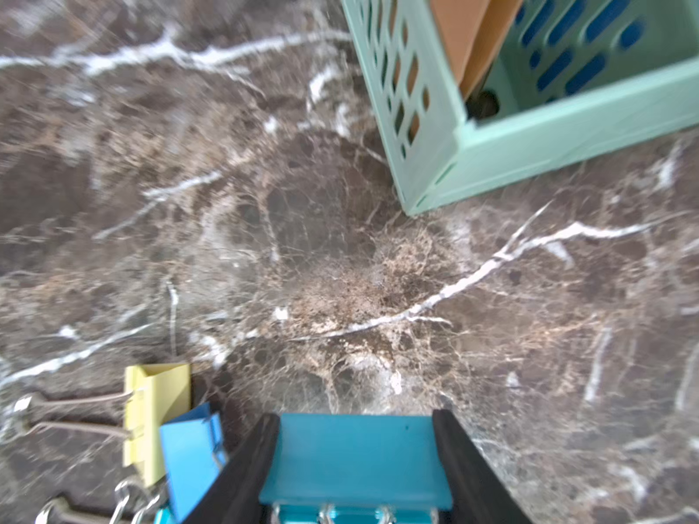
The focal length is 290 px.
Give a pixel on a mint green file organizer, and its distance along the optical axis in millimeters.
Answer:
[524,132], 91 millimeters

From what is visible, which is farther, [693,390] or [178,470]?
[693,390]

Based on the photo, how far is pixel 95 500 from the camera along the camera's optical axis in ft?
0.546

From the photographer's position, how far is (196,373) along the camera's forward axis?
17.1cm

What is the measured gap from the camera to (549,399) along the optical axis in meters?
0.170

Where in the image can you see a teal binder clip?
(356,467)

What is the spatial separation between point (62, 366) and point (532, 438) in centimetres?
27.5

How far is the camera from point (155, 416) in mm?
149

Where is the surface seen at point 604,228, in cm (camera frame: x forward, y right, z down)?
(17.6, 15.3, -1.9)

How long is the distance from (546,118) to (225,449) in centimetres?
20.6

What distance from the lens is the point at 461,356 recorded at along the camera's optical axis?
0.171 m

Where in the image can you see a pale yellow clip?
(156, 417)

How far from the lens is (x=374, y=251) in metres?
0.175

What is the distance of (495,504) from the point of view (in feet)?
0.197

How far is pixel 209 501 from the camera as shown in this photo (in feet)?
0.200

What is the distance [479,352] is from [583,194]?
0.357 feet

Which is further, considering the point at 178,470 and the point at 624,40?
the point at 178,470

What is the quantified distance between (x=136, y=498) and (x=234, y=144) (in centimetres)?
19.9

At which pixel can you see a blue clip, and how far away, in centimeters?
(190,458), 14.3 centimeters

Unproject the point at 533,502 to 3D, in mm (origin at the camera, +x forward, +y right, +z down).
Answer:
(167, 105, 128)

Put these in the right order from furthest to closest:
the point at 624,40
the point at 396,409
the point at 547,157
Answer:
the point at 396,409
the point at 547,157
the point at 624,40
